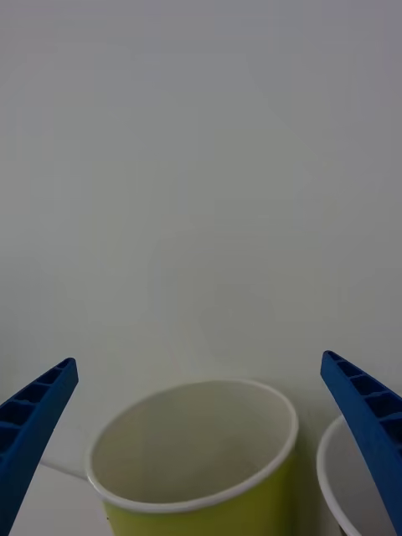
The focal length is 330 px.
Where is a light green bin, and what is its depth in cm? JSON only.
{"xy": [193, 502], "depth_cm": 22.7}
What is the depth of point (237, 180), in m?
0.36
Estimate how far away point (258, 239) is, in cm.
36.1
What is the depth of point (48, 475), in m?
0.61
